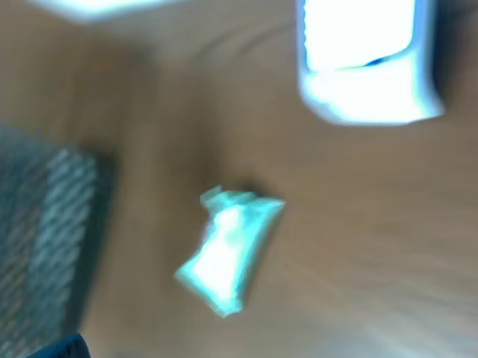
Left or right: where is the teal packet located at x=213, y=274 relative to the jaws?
Left.
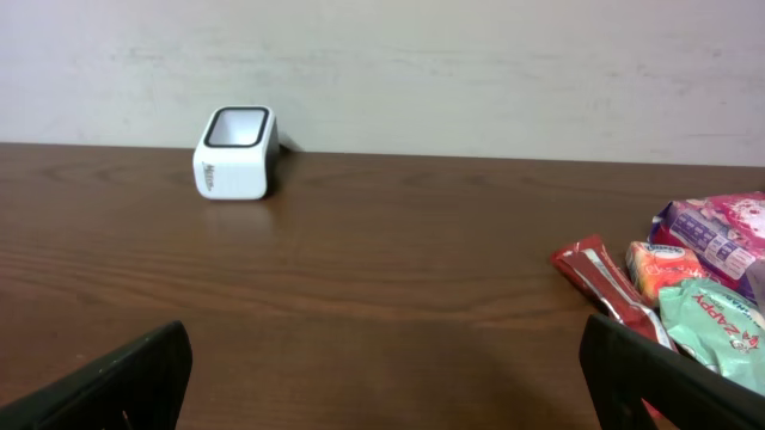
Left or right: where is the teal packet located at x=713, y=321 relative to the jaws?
Right.
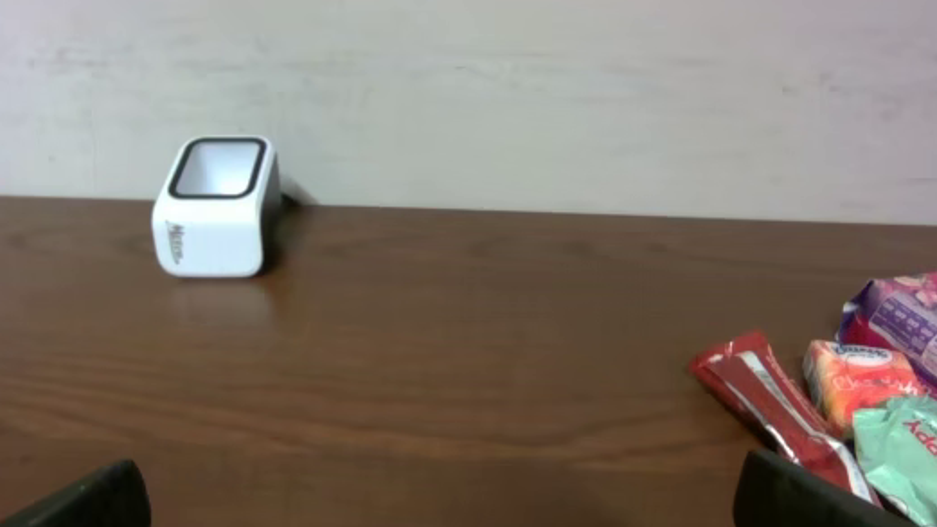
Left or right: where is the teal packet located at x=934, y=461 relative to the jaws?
Right.
